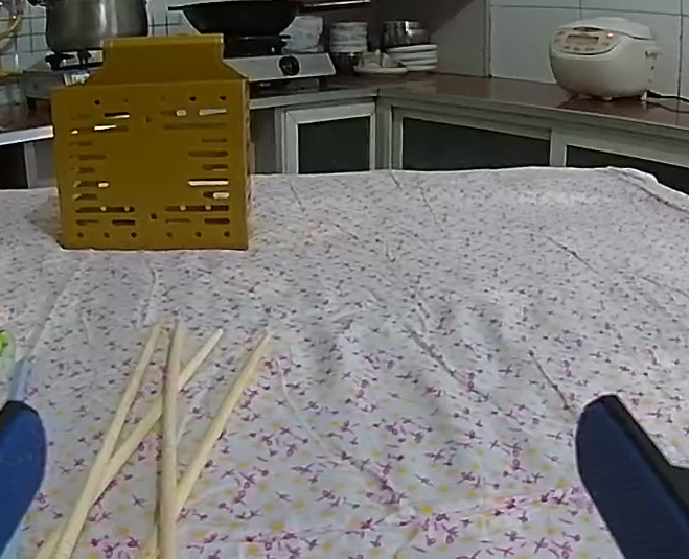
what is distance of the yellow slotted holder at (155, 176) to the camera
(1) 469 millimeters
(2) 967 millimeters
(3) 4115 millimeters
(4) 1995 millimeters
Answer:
(1) 469 millimeters
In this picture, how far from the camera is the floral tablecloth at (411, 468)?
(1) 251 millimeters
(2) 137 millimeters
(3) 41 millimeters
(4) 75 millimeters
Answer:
(1) 251 millimeters
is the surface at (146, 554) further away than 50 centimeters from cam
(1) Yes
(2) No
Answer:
(2) No
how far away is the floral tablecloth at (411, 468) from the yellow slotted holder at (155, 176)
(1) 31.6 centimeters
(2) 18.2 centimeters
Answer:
(1) 31.6 centimeters
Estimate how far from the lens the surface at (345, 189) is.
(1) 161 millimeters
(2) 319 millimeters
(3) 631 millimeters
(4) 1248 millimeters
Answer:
(3) 631 millimeters
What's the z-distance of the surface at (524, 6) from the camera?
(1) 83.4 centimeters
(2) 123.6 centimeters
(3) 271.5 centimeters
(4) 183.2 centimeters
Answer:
(4) 183.2 centimeters
